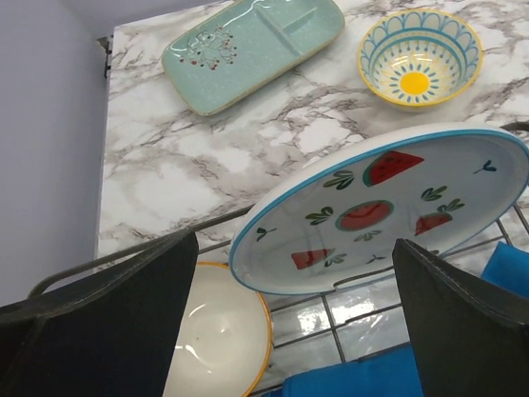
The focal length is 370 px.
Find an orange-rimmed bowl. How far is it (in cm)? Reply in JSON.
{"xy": [224, 340], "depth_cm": 29.0}
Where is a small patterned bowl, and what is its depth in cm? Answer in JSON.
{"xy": [421, 56], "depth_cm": 42.0}
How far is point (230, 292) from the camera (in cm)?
29.1
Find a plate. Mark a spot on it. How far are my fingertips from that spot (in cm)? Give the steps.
Where the fingertips would meet: at (288, 246), depth: about 14.9 cm
Plate: at (431, 185), depth: about 24.0 cm
Forward = object depth - fingertip depth = 24.0 - 14.9 = 9.1 cm
Right of the fingertips: about 8.8 cm
Down from the fingertips: about -2.8 cm
Straight-line distance = sqrt(forward^2 + right^2 + down^2) = sqrt(9.1^2 + 8.8^2 + (-2.8)^2) = 13.0 cm
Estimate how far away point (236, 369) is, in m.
0.273
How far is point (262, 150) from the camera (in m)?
0.423
